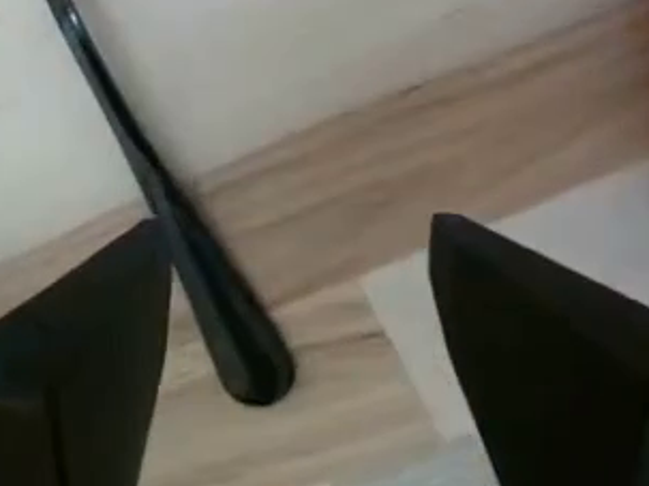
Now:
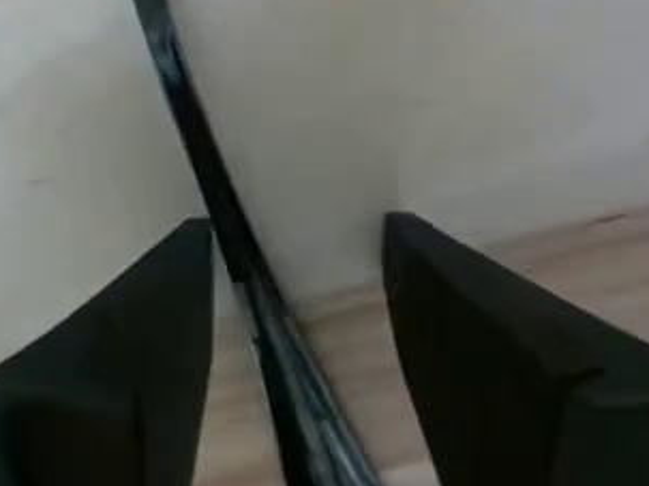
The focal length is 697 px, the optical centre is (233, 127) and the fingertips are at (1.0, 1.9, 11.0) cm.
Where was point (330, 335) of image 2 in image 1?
[224, 200]
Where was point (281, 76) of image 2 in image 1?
[154, 10]
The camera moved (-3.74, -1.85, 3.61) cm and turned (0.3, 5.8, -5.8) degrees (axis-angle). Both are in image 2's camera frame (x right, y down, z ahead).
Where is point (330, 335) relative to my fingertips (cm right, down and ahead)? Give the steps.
Same point in image 1: (224, 200)
Lens distortion: small
Corrected for the turn = (224, 200) rotated by (-0.3, -5.8, 5.8) degrees = (146, 199)
Disparity in x = 146 - 330 = -184 px
Pixels from centre = 146 - 233 = -87 px
Depth = (focal length * move right - pixels from centre * move ahead) / disparity = (697 * (-3.74) - (-87) * 3.61) / (-184) = (-2606.78 - (-314.07)) / (-184) = -2292.71 / (-184) = 12.5 cm
Right of the camera = (x - centre x) * depth / focal length = (330 - 233) * 12.5 / 697 = 1.7 cm
Down from the camera = (y - centre y) * depth / focal length = (335 - 127) * 12.5 / 697 = 3.7 cm
From the fingertips = (right, down, depth) - fingertips = (1.7, 3.7, 12.5) - (1.0, 1.9, 11.0) = (0.7, 1.8, 1.5) cm
If I closed now, would that point be between the fingertips? no
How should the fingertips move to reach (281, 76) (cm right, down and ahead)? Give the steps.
Same point in image 1: (154, 10)
Lens distortion: small
Corrected for the turn = (154, 10) rotated by (-0.3, -5.8, 5.8) degrees = (94, 1)
Disparity in x = 94 - 281 = -187 px
Pixels from centre = 94 - 233 = -139 px
Depth = (focal length * move right - pixels from centre * move ahead) / disparity = (697 * (-3.74) - (-139) * 3.61) / (-187) = (-2606.78 - (-501.79)) / (-187) = -2104.99 / (-187) = 11.3 cm
Right of the camera = (x - centre x) * depth / focal length = (281 - 233) * 11.3 / 697 = 0.8 cm
Down from the camera = (y - centre y) * depth / focal length = (76 - 127) * 11.3 / 697 = -0.8 cm
From the fingertips = (right, down, depth) - fingertips = (0.8, -0.8, 11.3) - (1.0, 1.9, 11.0) = (-0.2, -2.7, 0.3) cm
If I closed now, would that point be between the fingertips? no
